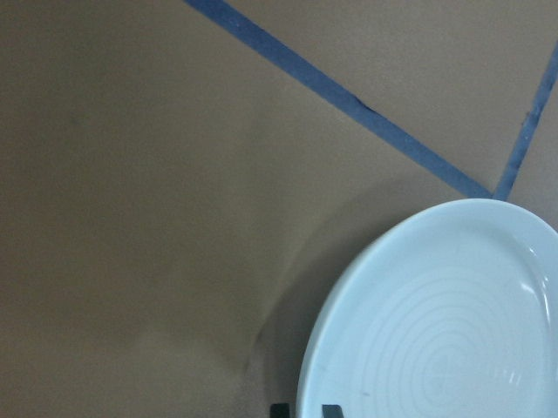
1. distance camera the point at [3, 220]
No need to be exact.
Somewhere near 14 centimeters.
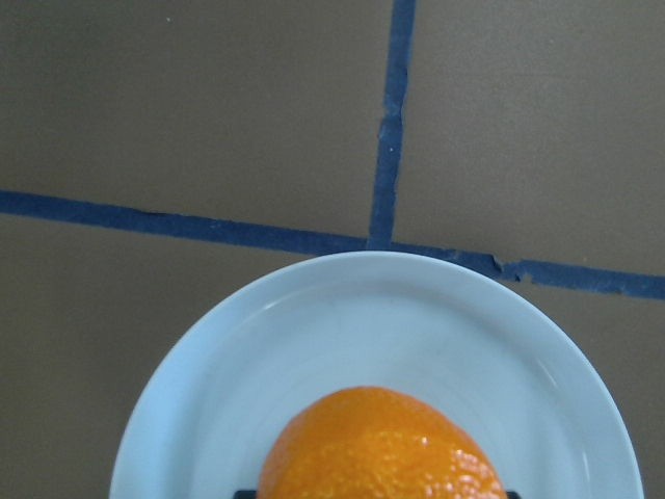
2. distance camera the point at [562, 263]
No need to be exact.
Somewhere near 20 centimeters.
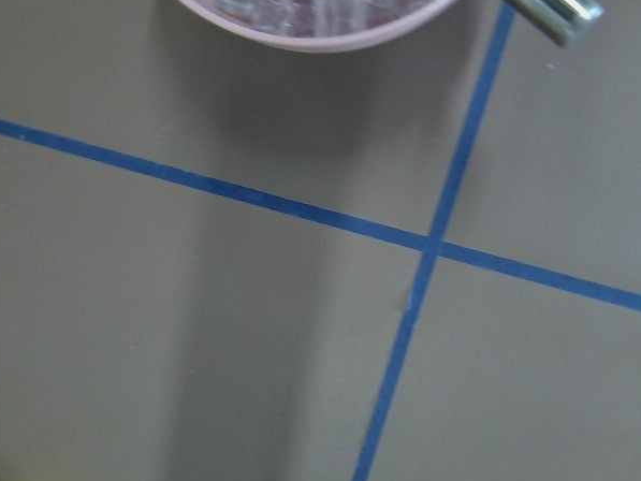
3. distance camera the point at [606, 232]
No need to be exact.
Somewhere near 31 centimeters.
